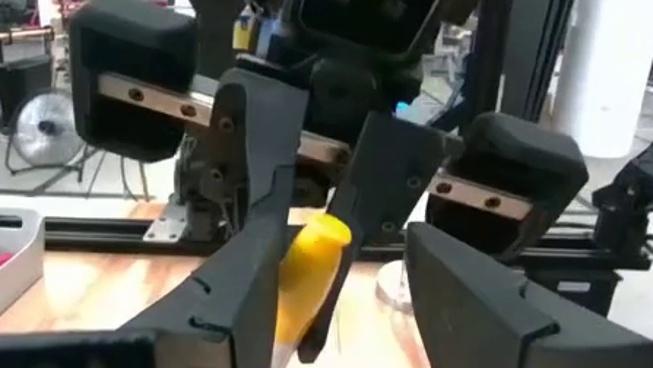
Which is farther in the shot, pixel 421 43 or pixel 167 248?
pixel 167 248

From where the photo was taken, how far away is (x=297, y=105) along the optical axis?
155mm

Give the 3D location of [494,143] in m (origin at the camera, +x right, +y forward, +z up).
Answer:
(0.060, 0.172, 0.015)

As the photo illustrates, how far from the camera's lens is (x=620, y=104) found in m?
3.66

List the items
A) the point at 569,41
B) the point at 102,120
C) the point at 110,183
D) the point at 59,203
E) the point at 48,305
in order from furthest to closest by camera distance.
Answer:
the point at 569,41, the point at 110,183, the point at 59,203, the point at 48,305, the point at 102,120

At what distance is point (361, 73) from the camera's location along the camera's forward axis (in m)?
0.17

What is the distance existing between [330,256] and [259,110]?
5.5cm

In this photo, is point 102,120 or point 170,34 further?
point 102,120

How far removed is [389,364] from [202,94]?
39.3 cm

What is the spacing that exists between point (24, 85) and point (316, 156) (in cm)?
437.8

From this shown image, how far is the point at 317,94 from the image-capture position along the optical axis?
0.568 feet

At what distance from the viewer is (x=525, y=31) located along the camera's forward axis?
3.54 meters

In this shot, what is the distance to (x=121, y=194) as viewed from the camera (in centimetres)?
291.7

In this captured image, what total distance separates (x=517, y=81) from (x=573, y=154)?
3.82m

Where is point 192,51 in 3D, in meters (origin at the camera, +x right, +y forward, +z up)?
(-0.049, 0.166, 0.048)

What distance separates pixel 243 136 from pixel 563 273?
0.66 meters

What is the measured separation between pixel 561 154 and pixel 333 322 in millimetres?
417

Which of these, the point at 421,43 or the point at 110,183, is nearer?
the point at 421,43

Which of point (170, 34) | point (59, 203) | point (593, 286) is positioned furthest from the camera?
point (59, 203)

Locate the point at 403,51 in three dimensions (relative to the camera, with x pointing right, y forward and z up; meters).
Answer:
(0.028, 0.172, 0.048)

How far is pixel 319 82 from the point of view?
0.561 ft

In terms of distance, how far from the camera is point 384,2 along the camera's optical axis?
0.16m

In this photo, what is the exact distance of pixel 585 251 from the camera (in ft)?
2.31
